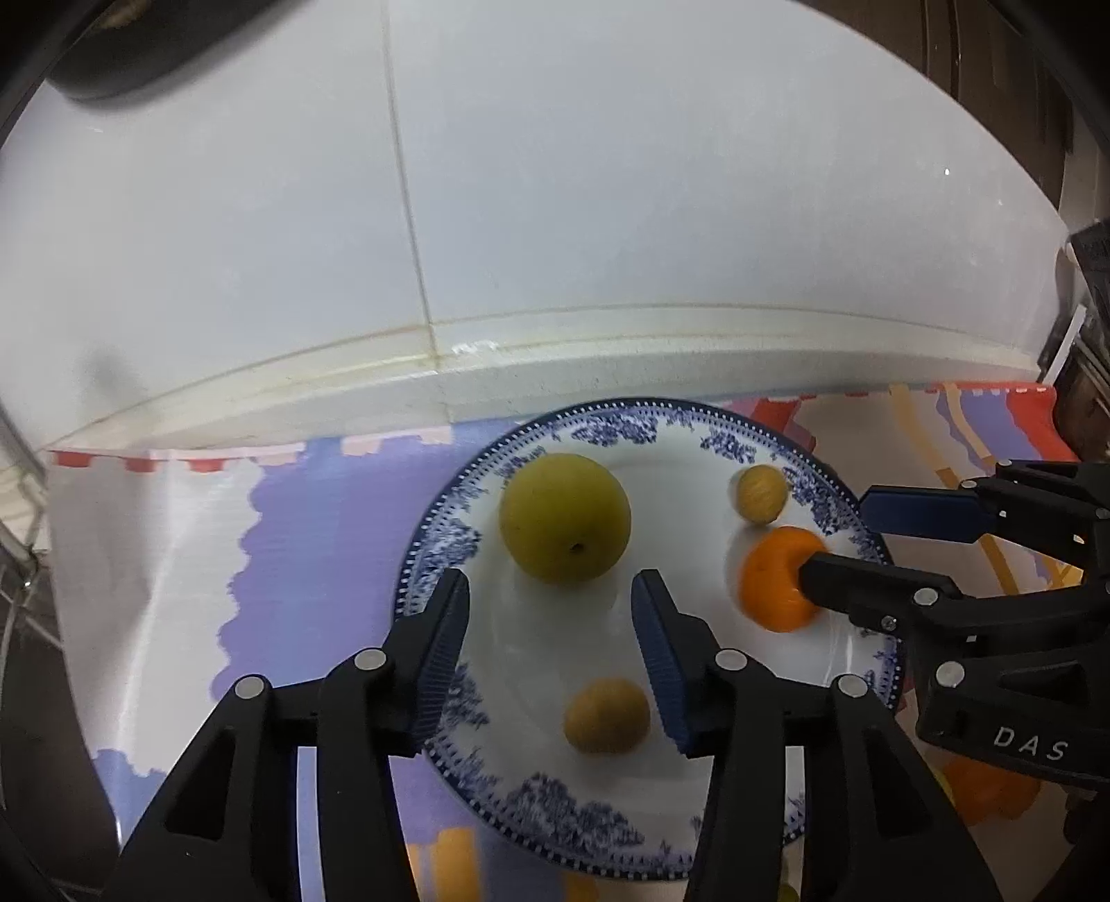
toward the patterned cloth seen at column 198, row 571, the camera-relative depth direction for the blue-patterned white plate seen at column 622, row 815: farther
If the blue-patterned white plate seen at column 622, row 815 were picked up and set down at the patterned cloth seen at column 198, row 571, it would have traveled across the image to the left.
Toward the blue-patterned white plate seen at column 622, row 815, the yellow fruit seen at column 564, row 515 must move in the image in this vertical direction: down.
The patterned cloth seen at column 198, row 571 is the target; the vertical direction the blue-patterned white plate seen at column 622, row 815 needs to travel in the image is up.
